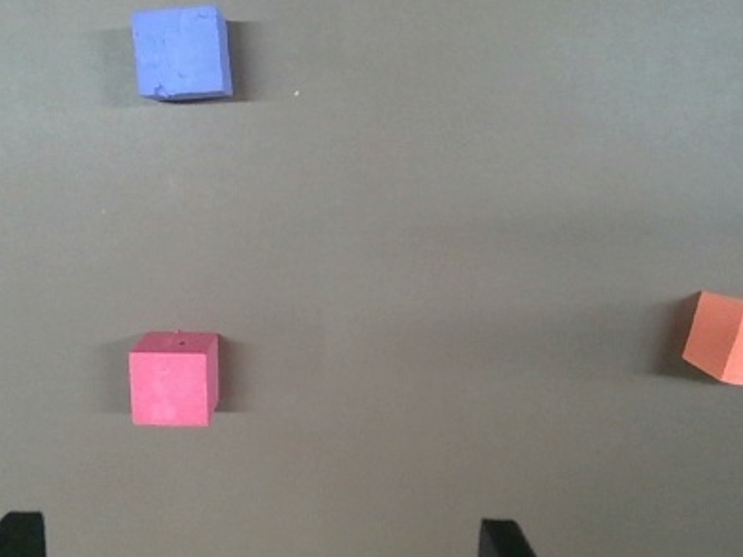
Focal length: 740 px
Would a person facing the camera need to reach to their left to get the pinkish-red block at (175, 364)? No
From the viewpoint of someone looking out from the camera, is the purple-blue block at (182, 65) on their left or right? Left
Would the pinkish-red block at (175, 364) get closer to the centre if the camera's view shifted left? Yes
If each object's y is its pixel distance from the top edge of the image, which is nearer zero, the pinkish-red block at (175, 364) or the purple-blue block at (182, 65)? The purple-blue block
